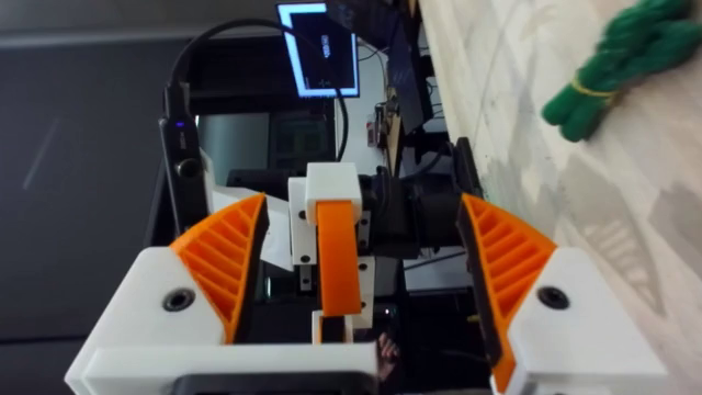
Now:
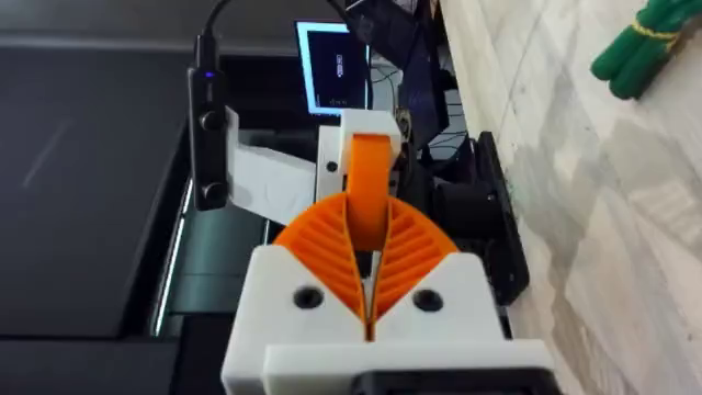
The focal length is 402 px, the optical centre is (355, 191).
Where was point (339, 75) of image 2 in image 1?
[326, 55]
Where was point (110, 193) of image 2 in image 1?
[108, 191]
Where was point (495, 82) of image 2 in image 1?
[469, 88]
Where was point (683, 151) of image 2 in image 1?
[624, 199]
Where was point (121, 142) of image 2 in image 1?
[113, 138]
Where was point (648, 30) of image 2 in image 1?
[586, 89]
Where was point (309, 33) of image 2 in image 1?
[292, 15]
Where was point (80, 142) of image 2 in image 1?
[72, 141]
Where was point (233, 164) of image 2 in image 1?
[212, 203]
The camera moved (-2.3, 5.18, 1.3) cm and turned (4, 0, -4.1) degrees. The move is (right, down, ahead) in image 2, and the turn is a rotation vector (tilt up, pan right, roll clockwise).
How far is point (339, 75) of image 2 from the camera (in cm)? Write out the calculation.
Same point in image 1: (326, 55)
Lens distortion: small
With the camera's turn undone = (326, 55) rotated by (-4, 0, 4.1) degrees = (335, 84)
Shift in y = 84 - 75 = 9 px, too small to triangulate
Depth ~ 232.2 cm
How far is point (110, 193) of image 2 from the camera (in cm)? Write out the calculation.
Same point in image 1: (108, 191)
Lens distortion: small
With the camera's turn undone = (108, 191) rotated by (-4, 0, 4.1) degrees = (107, 201)
Shift in y = 201 - 193 = 8 px, too small to triangulate
Depth ~ 257.2 cm
